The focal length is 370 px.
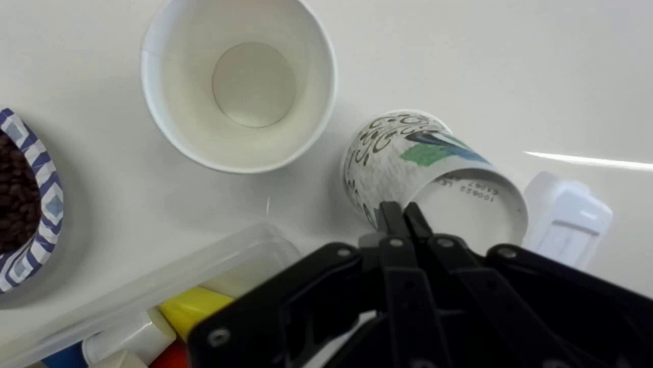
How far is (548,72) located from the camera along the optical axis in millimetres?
313

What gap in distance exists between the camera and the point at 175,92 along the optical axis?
0.209 m

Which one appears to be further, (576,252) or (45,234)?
(576,252)

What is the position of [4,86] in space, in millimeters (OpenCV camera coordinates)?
(-225, -69, 260)

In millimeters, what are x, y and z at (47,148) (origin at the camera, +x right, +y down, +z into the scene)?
(-206, -27, 274)

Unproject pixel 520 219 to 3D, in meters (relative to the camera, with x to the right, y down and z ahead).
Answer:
(0.091, 0.016, 0.178)

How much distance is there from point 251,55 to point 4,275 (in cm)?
22.7

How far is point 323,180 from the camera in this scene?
1.014 ft

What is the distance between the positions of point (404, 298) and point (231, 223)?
0.775 ft

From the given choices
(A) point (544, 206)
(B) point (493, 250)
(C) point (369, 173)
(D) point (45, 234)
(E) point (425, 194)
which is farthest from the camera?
(A) point (544, 206)

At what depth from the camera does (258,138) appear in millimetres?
256

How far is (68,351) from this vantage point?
269 millimetres

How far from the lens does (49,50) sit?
0.259 m

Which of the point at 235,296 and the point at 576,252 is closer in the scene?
the point at 235,296

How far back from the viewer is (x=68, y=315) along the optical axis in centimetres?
30.4

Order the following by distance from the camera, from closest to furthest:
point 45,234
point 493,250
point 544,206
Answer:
point 493,250
point 45,234
point 544,206

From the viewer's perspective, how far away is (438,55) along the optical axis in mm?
297

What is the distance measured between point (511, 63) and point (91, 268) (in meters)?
0.378

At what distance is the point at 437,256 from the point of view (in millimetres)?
121

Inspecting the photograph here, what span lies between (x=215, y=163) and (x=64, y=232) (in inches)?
7.77

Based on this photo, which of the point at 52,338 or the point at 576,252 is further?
the point at 576,252

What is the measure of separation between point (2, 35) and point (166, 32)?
0.162 meters
